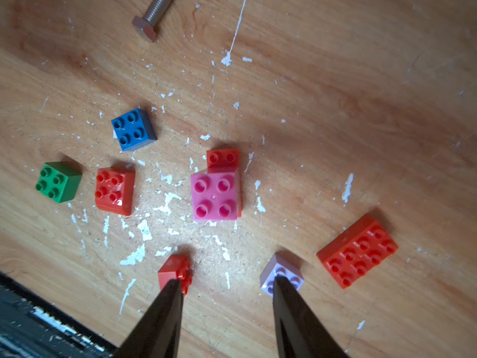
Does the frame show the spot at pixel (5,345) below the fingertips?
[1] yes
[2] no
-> 1
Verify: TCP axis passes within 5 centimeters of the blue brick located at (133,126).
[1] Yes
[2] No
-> 2
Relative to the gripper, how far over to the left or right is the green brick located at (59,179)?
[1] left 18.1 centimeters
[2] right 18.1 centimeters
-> 1
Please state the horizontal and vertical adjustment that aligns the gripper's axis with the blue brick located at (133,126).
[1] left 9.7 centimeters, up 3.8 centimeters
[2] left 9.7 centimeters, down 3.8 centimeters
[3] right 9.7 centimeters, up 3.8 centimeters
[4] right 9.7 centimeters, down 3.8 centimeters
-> 1
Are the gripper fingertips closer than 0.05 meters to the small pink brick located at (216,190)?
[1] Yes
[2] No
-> 2
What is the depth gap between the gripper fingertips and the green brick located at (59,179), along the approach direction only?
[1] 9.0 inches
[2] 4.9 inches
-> 2
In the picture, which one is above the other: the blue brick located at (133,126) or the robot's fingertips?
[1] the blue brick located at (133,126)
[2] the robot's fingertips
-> 1
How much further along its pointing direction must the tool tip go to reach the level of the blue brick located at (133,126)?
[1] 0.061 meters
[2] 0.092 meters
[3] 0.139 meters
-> 3
